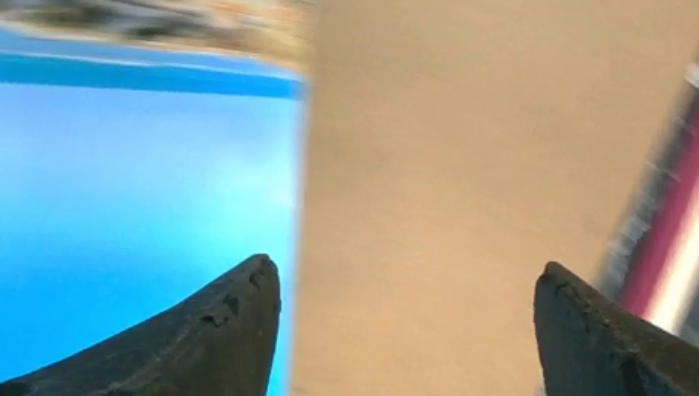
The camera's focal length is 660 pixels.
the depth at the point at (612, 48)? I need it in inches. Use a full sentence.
The camera sees the point at (612, 48) at a depth of 9.9 in.
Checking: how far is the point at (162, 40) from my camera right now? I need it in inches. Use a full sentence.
The photo places the point at (162, 40) at a depth of 9.0 in.
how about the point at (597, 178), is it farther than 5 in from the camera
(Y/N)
Y
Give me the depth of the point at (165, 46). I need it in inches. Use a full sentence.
The distance between the lens and the point at (165, 46) is 9.0 in.
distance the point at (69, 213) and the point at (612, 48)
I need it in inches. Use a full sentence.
Between the point at (69, 213) and the point at (612, 48), the distance is 8.4 in.
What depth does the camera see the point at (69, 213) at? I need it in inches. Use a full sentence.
The camera sees the point at (69, 213) at a depth of 9.6 in.
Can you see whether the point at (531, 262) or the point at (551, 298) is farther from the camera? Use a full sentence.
As for the point at (531, 262) and the point at (551, 298), the farther away is the point at (531, 262).
